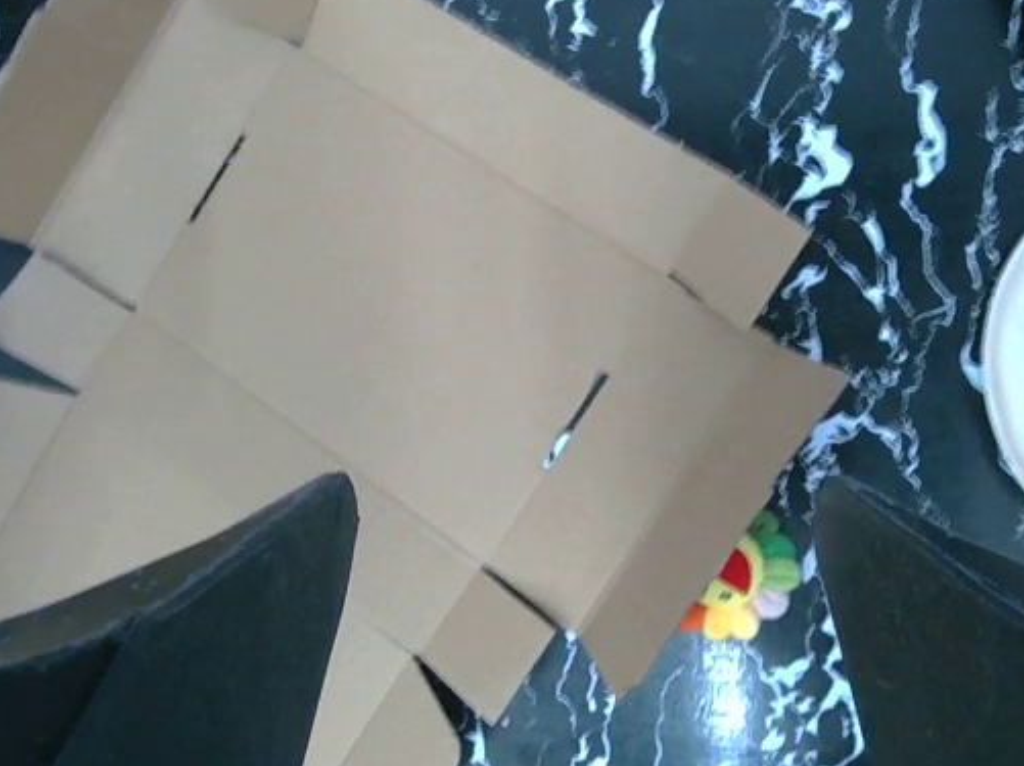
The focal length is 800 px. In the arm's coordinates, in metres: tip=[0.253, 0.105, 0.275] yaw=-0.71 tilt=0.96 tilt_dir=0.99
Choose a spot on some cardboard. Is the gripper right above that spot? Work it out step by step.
Cardboard: pixel (340, 235)
Where the gripper would land: (682, 466)
Error right in the image ≈ -0.189 m
Error up in the image ≈ 0.129 m
Image right, in the arm's axes = (cos(yaw), sin(yaw)) = (cos(-0.71), sin(-0.71)) = (0.758, -0.652)
Image up, in the arm's axes = (-sin(yaw), cos(yaw)) = (0.652, 0.758)
Move = error right * image right + error up * image up = -0.189 * (0.758, -0.652) + 0.129 * (0.652, 0.758) = (-0.059, 0.221) m
Goal = tip + move = (0.253, 0.105) + (-0.059, 0.221) = (0.194, 0.326) m
Length of the move = sqrt((-0.059)^2 + 0.221^2) = 0.229 m
Lined up (within 0.02 m)? 0.229 >= 0.02, so no
